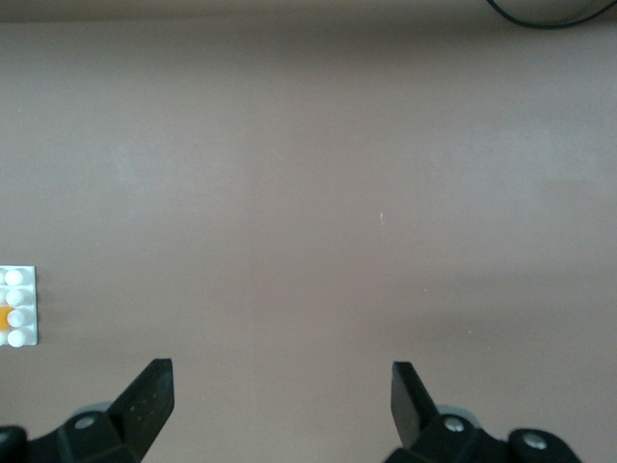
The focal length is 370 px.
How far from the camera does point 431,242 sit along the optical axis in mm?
591

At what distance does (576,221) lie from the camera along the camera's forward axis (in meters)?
0.59

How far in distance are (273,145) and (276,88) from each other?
0.09 meters

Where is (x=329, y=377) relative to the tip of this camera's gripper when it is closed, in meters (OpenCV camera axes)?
(0.040, 0.175, 0.440)

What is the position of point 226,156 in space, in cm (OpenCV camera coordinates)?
(-13.3, -12.0, 58.5)

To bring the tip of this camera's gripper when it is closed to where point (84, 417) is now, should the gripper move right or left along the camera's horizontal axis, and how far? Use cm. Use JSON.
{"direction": "left", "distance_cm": 7.0}

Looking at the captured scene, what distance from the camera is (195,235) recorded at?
592 millimetres

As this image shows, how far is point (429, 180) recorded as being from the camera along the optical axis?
1.922 ft

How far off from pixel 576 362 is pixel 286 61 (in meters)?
0.67

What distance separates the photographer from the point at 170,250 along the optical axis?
594 millimetres

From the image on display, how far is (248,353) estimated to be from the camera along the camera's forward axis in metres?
0.60

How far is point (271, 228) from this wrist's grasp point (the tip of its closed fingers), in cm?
43.5

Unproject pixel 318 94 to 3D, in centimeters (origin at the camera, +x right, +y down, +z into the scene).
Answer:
(1.2, -21.6, 57.9)

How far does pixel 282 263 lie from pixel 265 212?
8.5 centimetres

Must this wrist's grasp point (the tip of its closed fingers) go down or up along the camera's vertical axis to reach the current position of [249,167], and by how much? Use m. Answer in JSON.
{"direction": "up", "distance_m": 0.163}

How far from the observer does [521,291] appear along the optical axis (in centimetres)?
59.5

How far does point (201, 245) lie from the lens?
0.59m

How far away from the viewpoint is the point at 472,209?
588 millimetres

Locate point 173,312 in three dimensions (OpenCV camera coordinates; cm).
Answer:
(-22.2, 12.7, 59.9)

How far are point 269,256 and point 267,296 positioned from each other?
65 millimetres

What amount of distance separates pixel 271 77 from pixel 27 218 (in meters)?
0.45

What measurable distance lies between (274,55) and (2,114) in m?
0.44
